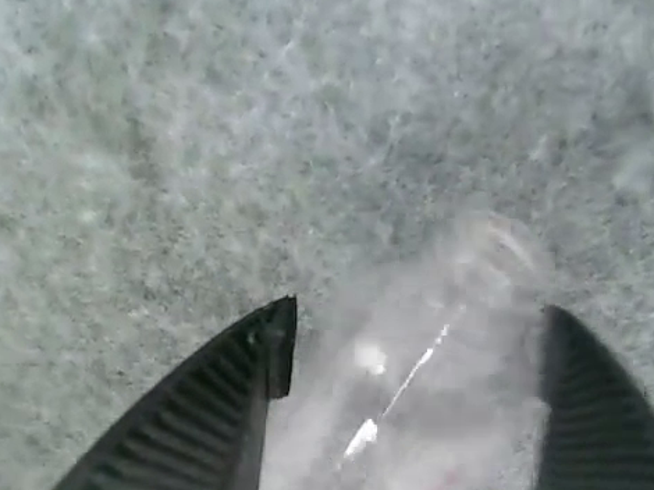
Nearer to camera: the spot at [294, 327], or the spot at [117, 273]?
Closer: the spot at [294, 327]

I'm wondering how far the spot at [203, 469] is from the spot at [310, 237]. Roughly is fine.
Around 0.07 meters, point to point.

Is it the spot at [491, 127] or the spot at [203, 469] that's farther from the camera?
The spot at [491, 127] is more distant.

